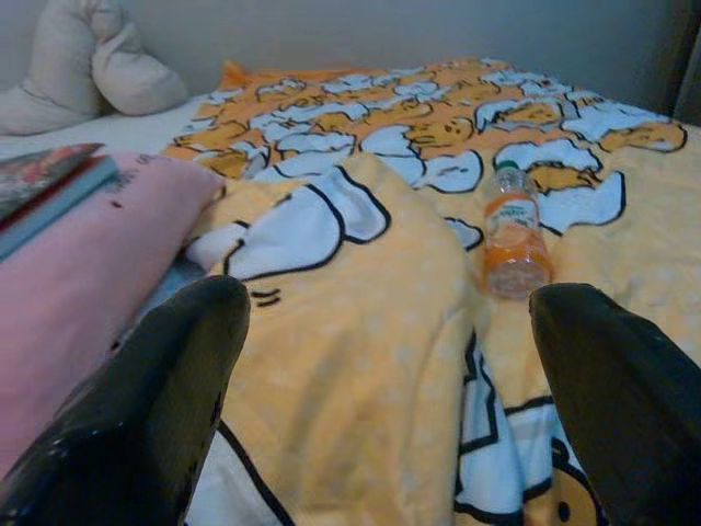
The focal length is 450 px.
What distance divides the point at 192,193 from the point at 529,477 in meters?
0.400

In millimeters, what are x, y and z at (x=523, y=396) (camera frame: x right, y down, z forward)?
(110, 85, 291)

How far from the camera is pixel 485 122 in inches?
30.19

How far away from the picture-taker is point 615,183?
19.99 inches

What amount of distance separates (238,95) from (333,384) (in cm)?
107.0

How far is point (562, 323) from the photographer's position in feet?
0.295

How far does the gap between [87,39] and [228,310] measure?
4.450 ft

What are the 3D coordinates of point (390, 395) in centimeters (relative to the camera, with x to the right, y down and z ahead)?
(2.2, 7.9, 27.3)

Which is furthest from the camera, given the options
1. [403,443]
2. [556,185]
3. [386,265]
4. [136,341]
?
[556,185]

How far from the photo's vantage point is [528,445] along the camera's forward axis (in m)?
0.272

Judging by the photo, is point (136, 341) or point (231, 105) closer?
point (136, 341)

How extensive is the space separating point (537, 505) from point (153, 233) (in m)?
0.355

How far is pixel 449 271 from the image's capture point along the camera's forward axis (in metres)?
0.330

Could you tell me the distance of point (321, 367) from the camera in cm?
29.4

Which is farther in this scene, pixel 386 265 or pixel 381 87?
pixel 381 87

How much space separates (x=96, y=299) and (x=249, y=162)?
46.3 cm

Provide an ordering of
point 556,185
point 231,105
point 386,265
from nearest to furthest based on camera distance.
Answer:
point 386,265 → point 556,185 → point 231,105

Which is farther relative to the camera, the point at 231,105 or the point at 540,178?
the point at 231,105

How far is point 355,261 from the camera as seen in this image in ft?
1.206

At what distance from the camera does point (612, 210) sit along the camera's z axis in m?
0.459

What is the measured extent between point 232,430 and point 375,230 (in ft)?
0.639

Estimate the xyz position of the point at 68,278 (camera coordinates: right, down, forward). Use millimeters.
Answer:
(-191, 9, 301)

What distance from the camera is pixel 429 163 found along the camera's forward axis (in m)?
0.625
